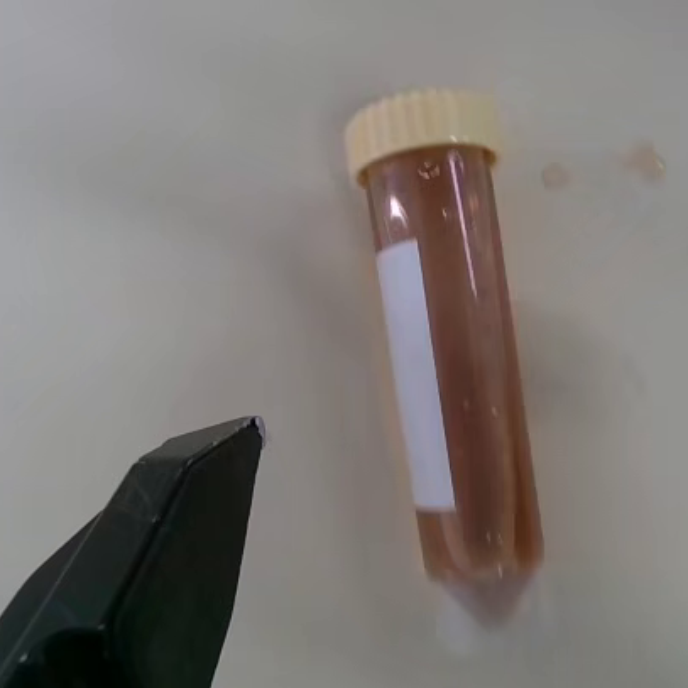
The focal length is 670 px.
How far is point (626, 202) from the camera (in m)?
0.16
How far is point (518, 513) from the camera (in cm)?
14.7
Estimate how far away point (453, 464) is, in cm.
14.3
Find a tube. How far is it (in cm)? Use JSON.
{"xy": [452, 355], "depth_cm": 14.0}
